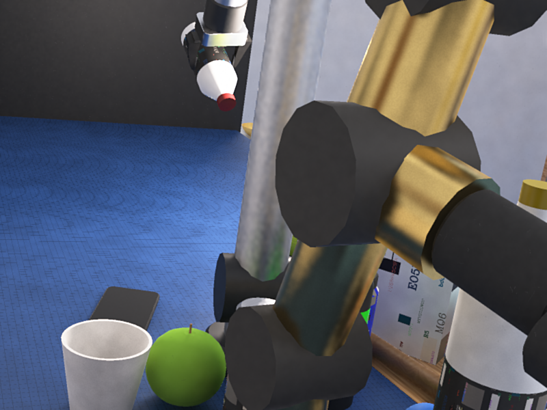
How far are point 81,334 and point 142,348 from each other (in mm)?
63

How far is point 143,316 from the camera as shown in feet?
3.246

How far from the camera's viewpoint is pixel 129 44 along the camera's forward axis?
2.087 metres

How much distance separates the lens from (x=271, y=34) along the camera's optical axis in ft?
2.619

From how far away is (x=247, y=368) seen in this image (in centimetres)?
65.0

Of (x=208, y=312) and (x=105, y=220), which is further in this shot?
(x=105, y=220)

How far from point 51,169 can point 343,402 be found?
0.961 meters

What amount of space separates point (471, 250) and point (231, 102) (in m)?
0.936

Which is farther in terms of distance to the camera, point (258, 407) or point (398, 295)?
point (398, 295)

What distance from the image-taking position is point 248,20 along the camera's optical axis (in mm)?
2187

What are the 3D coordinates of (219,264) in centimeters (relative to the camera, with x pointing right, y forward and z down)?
(-6.1, 90.3, 6.7)

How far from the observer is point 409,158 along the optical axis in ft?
1.472

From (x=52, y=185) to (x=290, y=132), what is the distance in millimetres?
1102

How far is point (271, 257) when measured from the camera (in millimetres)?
862

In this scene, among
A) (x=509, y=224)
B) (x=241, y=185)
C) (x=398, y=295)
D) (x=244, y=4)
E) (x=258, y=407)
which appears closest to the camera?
(x=509, y=224)

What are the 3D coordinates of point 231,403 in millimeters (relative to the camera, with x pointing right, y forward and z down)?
(-40, 762, 191)

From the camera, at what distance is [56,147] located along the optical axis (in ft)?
5.853
